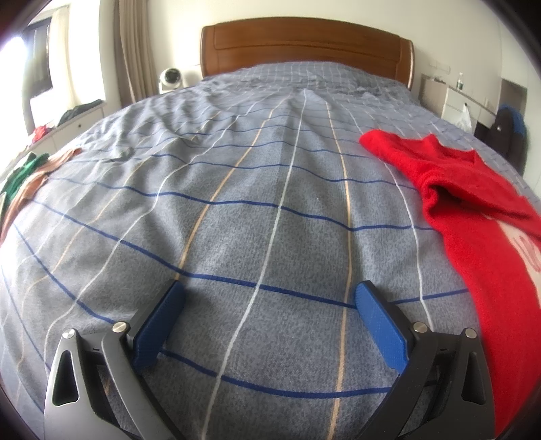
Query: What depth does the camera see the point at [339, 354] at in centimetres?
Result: 6.7
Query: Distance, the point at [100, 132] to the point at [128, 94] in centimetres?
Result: 182.3
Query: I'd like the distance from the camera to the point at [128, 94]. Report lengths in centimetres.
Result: 144.0
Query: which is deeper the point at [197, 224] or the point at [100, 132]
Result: point at [100, 132]
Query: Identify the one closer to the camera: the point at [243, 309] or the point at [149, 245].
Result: point at [243, 309]
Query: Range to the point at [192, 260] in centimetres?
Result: 10.2
